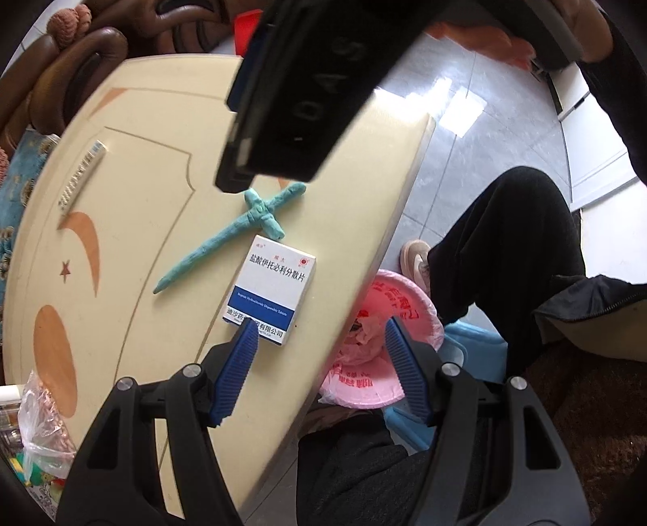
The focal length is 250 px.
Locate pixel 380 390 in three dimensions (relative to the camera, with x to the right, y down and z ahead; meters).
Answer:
(0.114, 0.262, 0.447)

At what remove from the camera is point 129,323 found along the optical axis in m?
0.228

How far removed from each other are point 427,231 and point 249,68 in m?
0.750

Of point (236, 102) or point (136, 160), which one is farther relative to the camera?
point (136, 160)

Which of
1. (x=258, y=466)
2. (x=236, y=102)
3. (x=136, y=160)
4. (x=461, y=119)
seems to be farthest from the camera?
(x=461, y=119)

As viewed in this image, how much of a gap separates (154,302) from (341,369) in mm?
439

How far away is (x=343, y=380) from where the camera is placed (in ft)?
1.617

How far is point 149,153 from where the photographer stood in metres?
0.273

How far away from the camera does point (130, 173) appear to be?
10.49 inches

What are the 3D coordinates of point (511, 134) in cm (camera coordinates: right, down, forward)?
(96.0, -64.5, 87.5)

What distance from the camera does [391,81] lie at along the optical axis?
89.7cm

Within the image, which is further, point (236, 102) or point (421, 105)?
point (421, 105)

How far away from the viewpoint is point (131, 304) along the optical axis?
0.762ft

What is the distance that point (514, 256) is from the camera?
0.329 meters

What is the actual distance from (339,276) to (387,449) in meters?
0.338

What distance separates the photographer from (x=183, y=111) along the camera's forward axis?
288 mm

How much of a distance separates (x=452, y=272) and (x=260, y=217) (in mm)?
431

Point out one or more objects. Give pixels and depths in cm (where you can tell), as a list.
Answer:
- pink-bagged trash bin (380, 344)
- teal clay sword (230, 236): 24.0 cm
